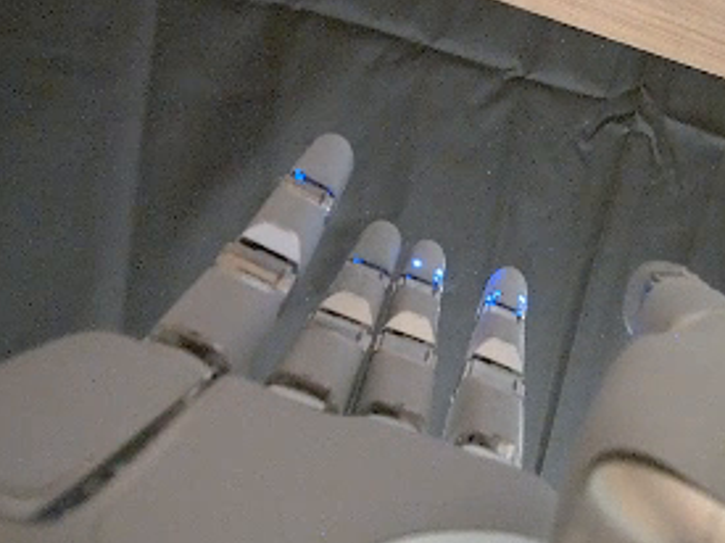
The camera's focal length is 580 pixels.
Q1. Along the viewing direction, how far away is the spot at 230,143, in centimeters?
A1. 46.2 cm

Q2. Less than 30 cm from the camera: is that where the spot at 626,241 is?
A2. No

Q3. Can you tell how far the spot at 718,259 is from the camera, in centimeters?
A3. 52.5 cm

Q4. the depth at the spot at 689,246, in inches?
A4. 20.4 in

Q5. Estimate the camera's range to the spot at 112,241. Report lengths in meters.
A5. 0.466 m

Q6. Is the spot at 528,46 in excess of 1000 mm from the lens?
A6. No

